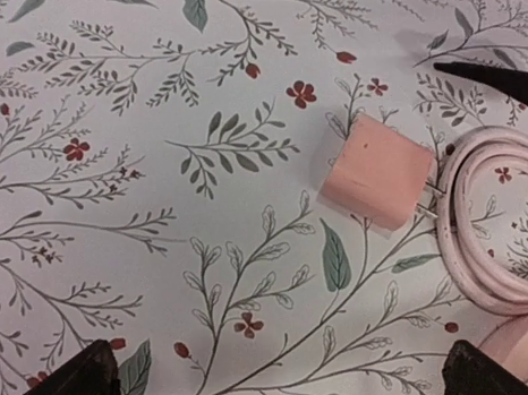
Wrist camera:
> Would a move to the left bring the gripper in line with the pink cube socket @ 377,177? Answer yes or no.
No.
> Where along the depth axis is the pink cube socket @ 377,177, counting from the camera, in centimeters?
17 centimeters.
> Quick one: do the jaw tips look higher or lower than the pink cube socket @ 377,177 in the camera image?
Lower.
